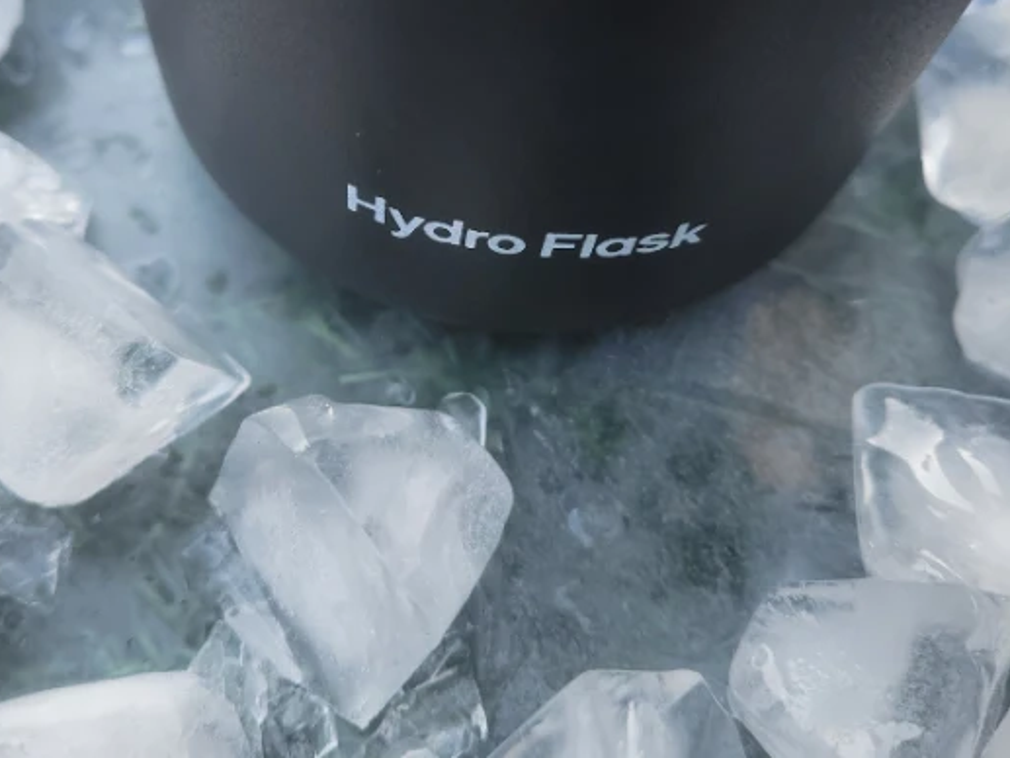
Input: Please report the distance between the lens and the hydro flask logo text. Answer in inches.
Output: 8.2 inches
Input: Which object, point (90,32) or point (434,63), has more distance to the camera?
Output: point (90,32)
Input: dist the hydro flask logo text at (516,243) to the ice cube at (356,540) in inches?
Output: 1.4 inches
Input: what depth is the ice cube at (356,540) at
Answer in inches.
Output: 8.4 inches
